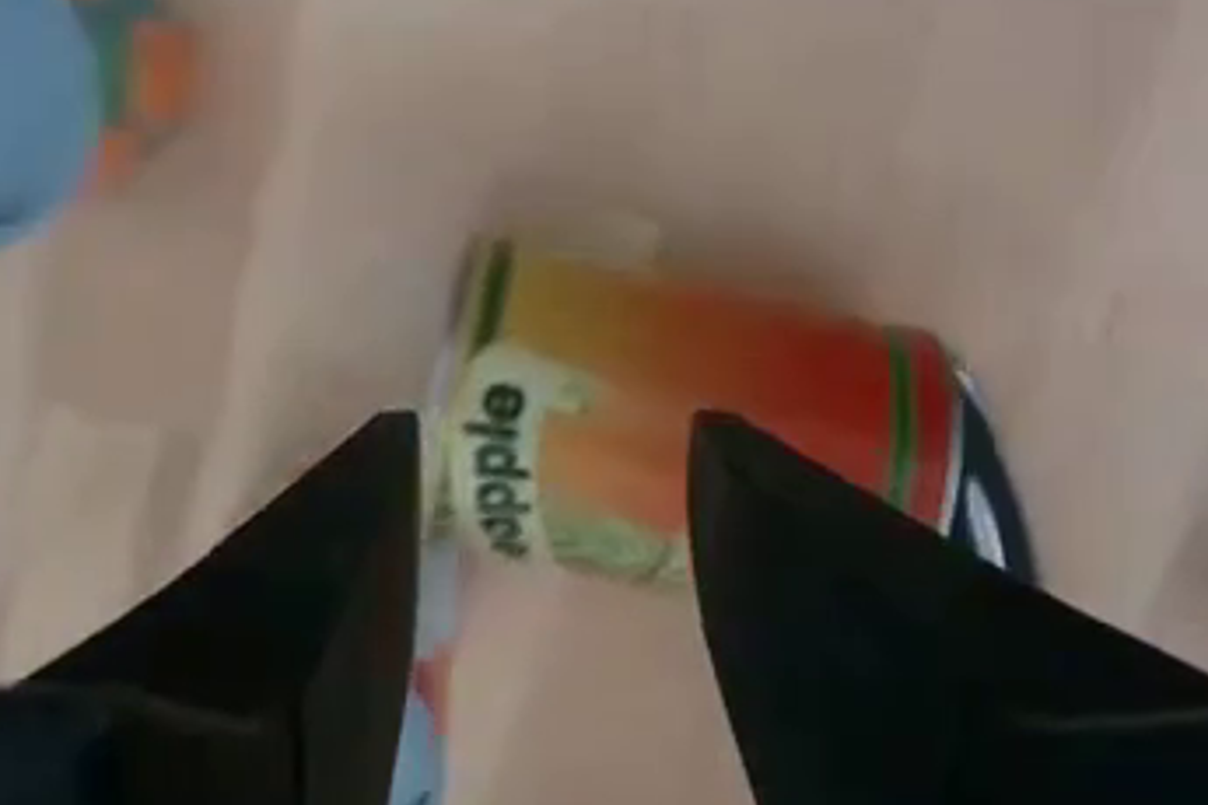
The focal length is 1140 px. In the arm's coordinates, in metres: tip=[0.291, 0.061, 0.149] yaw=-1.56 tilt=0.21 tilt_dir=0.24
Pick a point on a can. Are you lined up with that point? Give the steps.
Can: pixel (600, 351)
Where the gripper would land: (528, 274)
Gap right in the picture ≈ 0.013 m
Gap up in the picture ≈ -0.013 m
Picture right, in the arm's axes = (cos(yaw), sin(yaw)) = (cos(-1.56), sin(-1.56)) = (0.011, -1.000)
Picture up, in the arm's axes = (-sin(yaw), cos(yaw)) = (1.000, 0.011)
Move = gap right × picture right + gap up × picture up = 0.013 × (0.011, -1.000) + (-0.013) × (1.000, 0.011) = (-0.013, -0.013) m
Target = tip + move = (0.291, 0.061) + (-0.013, -0.013) = (0.278, 0.048) m
Length of the move = √((-0.013)² + (-0.013)²) = 0.018 m
Lined up (within 0.02 m)? 0.018 < 0.02, so yes
